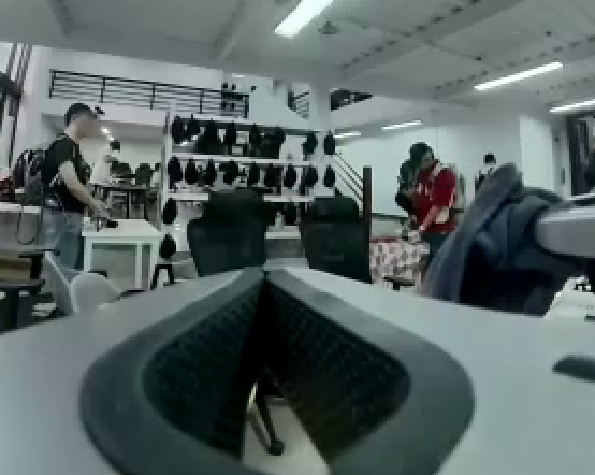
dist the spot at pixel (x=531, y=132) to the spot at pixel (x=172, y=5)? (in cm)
Around 569.8 centimeters
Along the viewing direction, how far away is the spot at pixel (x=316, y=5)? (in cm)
Around 193.2 centimeters
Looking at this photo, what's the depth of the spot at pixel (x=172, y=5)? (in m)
Around 2.444 meters
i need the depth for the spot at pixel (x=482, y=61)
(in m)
Around 3.845 meters
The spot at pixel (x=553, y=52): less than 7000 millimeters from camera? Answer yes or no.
Yes
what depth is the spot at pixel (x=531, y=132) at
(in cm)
Around 470.0 centimeters
